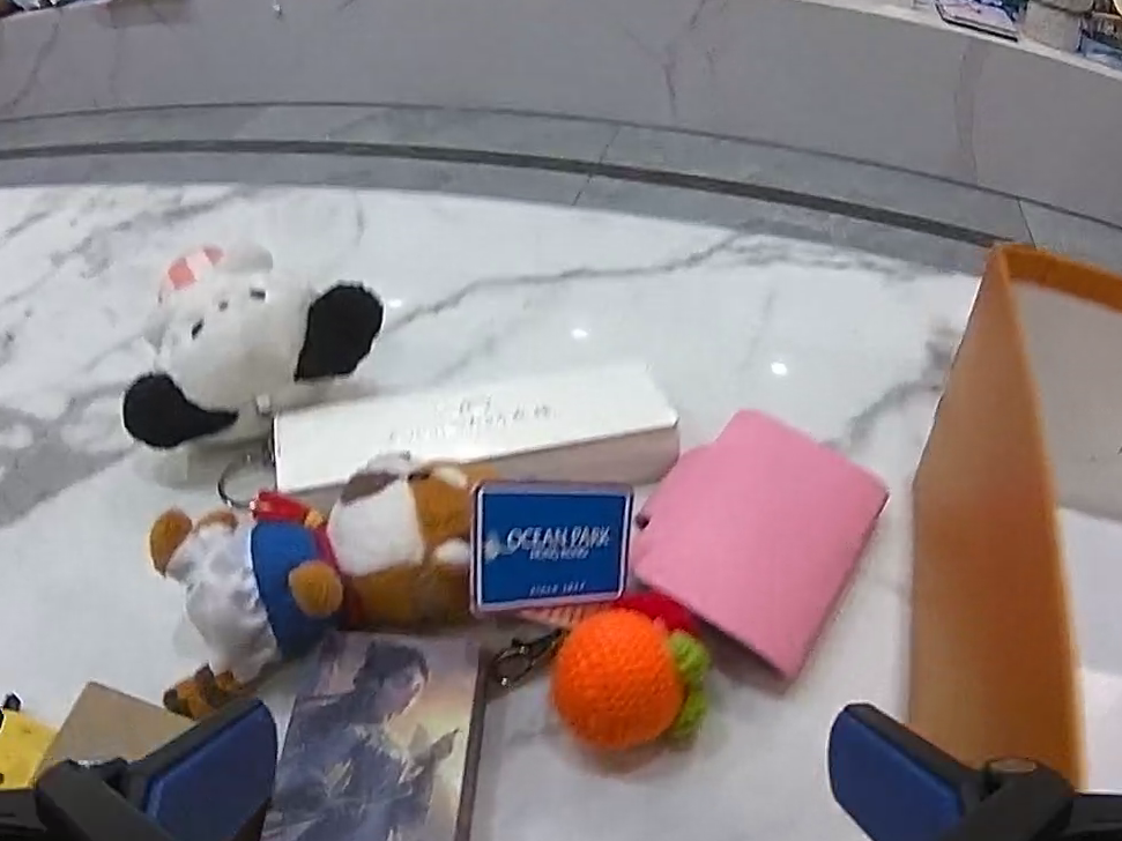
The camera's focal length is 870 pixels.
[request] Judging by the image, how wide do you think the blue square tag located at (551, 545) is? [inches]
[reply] The blue square tag located at (551, 545): about 1.5 inches.
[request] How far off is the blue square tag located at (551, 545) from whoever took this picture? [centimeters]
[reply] 26.2 centimeters from the camera.
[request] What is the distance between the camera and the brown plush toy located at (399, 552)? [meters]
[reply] Around 0.256 meters.
